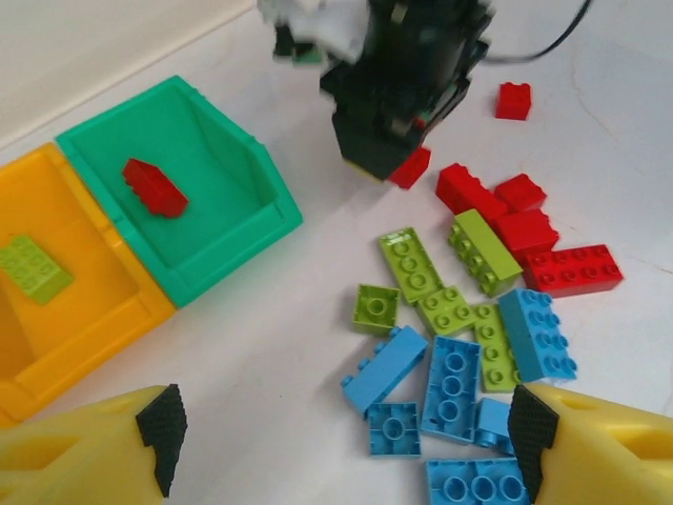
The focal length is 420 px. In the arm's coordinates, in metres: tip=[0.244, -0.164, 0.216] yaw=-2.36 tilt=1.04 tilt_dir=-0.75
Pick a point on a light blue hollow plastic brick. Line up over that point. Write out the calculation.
Light blue hollow plastic brick: pixel (393, 421)
Going straight down, the gripper lands at: (367, 484)
Offset right in the picture ≈ 0.019 m
Offset up in the picture ≈ 0.033 m
Picture right, in the arm's axes = (cos(yaw), sin(yaw)) = (cos(-2.36), sin(-2.36)) = (-0.710, -0.704)
Picture up, in the arm's axes = (-sin(yaw), cos(yaw)) = (0.704, -0.710)
Move = offset right · picture right + offset up · picture up = 0.019 · (-0.710, -0.704) + 0.033 · (0.704, -0.710) = (0.010, -0.037) m
Target = tip + move = (0.244, -0.164) + (0.010, -0.037) = (0.254, -0.201) m
Distance to move = √(0.010² + (-0.037)²) = 0.038 m
Lined up to begin with (within 0.02 m)? 0.038 ≥ 0.02, so no
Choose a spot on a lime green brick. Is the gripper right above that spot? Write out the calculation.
Lime green brick: pixel (410, 263)
Going straight down, the gripper lands at: (367, 484)
Offset right in the picture ≈ 0.042 m
Offset up in the picture ≈ 0.156 m
Picture right, in the arm's axes = (cos(yaw), sin(yaw)) = (cos(-2.36), sin(-2.36)) = (-0.710, -0.704)
Picture up, in the arm's axes = (-sin(yaw), cos(yaw)) = (0.704, -0.710)
Move = offset right · picture right + offset up · picture up = 0.042 · (-0.710, -0.704) + 0.156 · (0.704, -0.710) = (0.080, -0.140) m
Target = tip + move = (0.244, -0.164) + (0.080, -0.140) = (0.324, -0.304) m
Distance to move = √(0.080² + (-0.140)²) = 0.161 m
Lined up (within 0.02 m)? 0.161 ≥ 0.02, so no
